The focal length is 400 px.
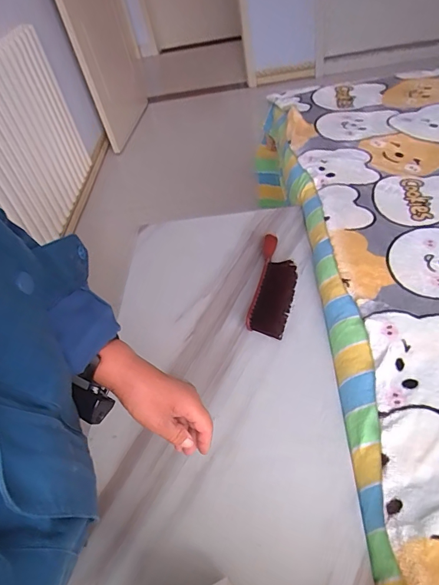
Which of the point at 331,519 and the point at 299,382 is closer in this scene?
the point at 331,519

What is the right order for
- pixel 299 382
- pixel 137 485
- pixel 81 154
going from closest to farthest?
pixel 137 485 → pixel 299 382 → pixel 81 154

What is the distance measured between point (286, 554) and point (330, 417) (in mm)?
198

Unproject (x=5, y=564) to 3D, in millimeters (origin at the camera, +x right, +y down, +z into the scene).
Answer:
(-105, 134, 186)

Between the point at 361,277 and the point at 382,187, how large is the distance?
316 mm

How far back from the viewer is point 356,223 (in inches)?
32.21

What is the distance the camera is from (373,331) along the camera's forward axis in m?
0.611

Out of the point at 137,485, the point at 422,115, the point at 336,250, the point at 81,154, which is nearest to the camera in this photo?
the point at 137,485

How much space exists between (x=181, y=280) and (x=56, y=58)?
7.252 feet

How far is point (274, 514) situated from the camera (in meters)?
0.483

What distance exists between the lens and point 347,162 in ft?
3.281

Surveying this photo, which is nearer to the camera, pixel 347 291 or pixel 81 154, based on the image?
pixel 347 291

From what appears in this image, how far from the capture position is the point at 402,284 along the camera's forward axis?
2.273ft

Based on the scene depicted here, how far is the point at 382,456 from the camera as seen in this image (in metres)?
0.481

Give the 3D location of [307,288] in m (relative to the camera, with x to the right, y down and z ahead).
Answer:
(0.170, -0.003, 0.772)

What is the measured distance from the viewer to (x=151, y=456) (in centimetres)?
56.2

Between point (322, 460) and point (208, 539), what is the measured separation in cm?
18.4

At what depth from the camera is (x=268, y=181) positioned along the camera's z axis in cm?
162.9

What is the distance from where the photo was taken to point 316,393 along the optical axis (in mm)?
597

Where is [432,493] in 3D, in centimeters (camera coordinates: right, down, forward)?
(25.0, 23.4, 42.4)

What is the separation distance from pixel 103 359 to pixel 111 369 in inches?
0.50

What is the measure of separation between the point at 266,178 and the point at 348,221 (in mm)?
855

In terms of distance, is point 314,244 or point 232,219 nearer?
point 314,244
